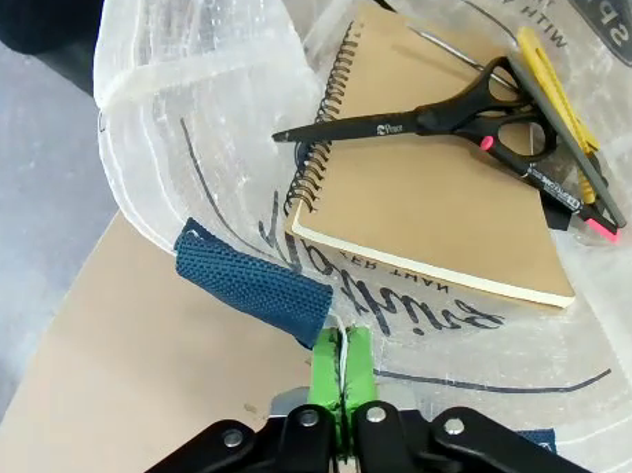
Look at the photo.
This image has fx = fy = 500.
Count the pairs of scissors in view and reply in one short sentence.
There is one pair of scissors.
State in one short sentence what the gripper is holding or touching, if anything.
The gripper is pinching the edge of a translucent whitish bag.
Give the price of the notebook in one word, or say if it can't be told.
Unknown
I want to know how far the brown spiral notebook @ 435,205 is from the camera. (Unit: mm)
251 millimetres
